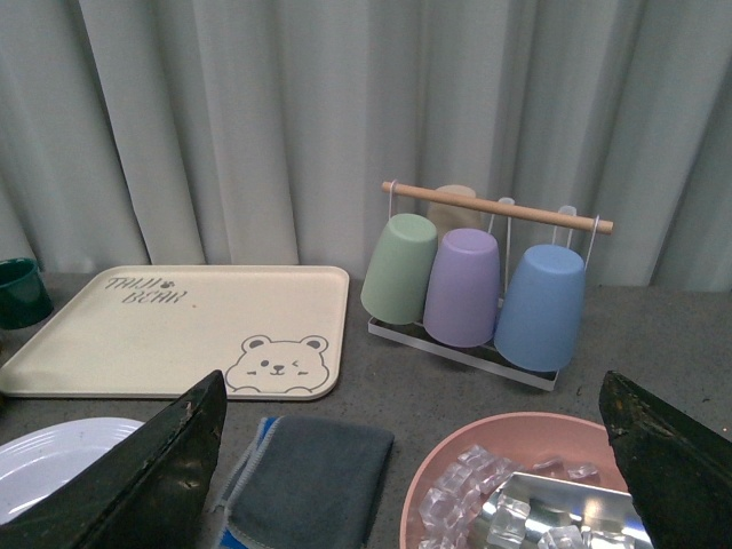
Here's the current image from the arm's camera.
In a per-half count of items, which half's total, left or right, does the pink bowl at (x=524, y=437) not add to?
left
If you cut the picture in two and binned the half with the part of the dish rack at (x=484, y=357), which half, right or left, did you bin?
right
